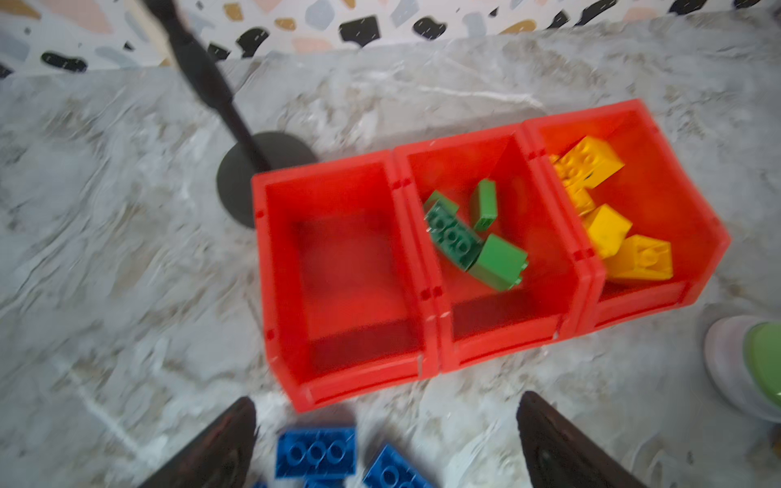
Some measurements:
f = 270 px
<question>If the blue lego at (315, 453) got shoved toward the green lego at (500, 263), would it move to the right from the camera's view?</question>
<answer>yes</answer>
<question>For a person facing the camera, which one is on their left, the blue lego at (315, 453) or the small green brick at (484, 212)?</question>
<answer>the small green brick</answer>
